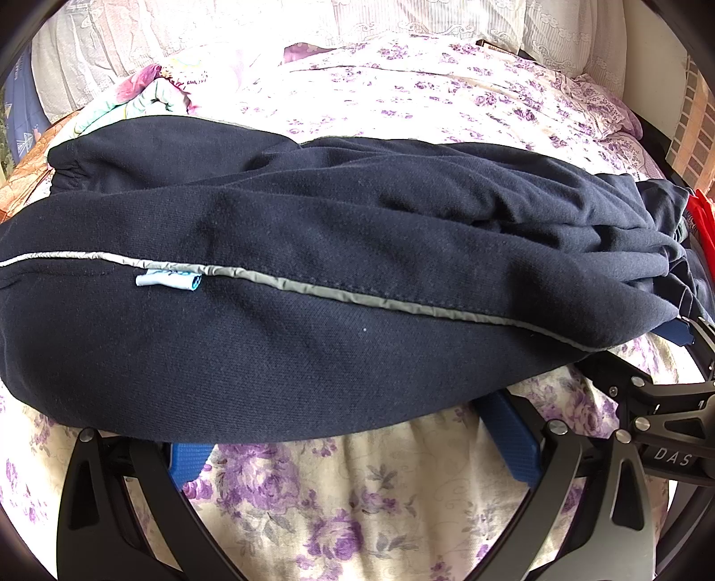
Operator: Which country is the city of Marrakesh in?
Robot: Marrakesh is in Morocco.
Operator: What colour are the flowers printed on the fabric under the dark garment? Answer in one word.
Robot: Purple
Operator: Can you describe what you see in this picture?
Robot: A dark navy piece of clothing with a thin pale trim and a small light blue tag is held by black grippers above a floral-patterned bedspread.
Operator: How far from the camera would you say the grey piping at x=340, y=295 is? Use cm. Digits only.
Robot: 8.1
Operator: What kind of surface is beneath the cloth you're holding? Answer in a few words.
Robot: A bed with floral bedding
